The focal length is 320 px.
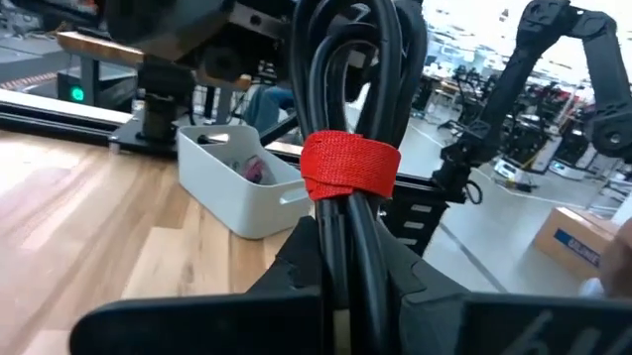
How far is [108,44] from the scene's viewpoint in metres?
1.375

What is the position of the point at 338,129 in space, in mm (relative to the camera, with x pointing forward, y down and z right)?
(97, -14, 7)

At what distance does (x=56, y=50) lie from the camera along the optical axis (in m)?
4.043

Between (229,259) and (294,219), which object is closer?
(229,259)

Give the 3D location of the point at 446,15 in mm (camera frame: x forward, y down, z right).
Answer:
(4827, -2456, 1983)

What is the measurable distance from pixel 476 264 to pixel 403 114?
2619 millimetres

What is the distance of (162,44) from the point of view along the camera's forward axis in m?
0.153

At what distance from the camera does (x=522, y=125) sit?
4.316 metres

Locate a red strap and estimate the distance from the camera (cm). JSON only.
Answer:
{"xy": [348, 165], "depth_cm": 8.5}

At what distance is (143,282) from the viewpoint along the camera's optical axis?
312mm

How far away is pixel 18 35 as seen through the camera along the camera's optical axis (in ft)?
13.735

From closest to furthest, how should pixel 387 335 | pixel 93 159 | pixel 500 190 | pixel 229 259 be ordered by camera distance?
pixel 387 335 < pixel 229 259 < pixel 93 159 < pixel 500 190

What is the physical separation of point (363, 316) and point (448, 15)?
5715mm

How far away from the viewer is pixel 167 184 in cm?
48.3

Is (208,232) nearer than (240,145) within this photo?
Yes

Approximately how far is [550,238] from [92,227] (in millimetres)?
3435

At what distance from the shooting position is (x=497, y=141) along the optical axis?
2.046 ft

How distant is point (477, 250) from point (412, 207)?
220.2 centimetres

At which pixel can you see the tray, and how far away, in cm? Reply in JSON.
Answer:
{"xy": [250, 170], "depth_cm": 52.7}
